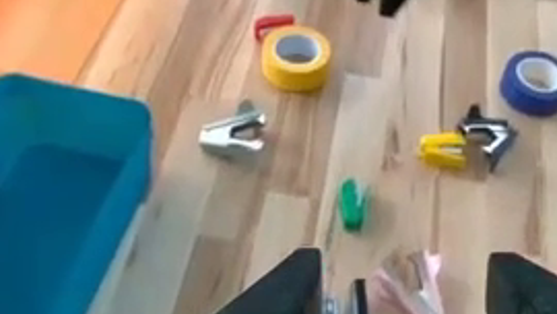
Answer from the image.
gripper opening for the yellow tape roll at (293, 54):
5.9 centimetres.
